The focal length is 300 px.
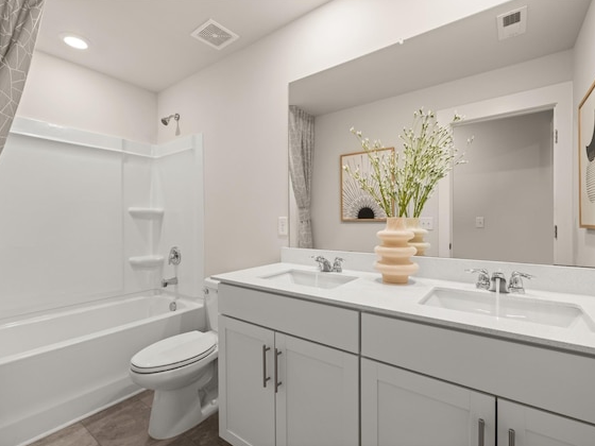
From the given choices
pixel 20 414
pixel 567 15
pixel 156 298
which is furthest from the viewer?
pixel 156 298

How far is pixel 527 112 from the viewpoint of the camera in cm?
121

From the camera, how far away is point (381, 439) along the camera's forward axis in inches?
38.3

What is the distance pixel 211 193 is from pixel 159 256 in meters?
0.91

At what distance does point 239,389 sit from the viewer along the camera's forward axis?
1362mm

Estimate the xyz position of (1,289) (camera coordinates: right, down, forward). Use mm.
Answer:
(-1980, 444, 1977)

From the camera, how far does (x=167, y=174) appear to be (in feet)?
9.02

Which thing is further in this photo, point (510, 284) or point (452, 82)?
point (452, 82)

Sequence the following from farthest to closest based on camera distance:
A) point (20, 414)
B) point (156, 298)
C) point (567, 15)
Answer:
point (156, 298) > point (20, 414) > point (567, 15)

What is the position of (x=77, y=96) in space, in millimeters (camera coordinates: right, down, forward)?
(-1757, -1011, 2352)

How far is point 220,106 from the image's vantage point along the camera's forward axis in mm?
2317

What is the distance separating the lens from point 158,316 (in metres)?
2.17

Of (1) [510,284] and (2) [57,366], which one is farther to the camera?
(2) [57,366]

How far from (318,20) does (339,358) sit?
1.83 m

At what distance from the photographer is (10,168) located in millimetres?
2013

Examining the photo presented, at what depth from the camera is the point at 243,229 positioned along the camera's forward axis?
86.3 inches

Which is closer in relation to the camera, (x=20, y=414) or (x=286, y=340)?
(x=286, y=340)

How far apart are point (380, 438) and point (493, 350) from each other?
0.47 m

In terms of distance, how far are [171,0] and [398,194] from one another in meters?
1.68

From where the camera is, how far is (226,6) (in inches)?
69.2

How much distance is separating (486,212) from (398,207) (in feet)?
1.17

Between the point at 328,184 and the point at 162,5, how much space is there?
4.70 feet

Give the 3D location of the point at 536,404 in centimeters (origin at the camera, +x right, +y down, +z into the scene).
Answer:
(59, 45, 74)
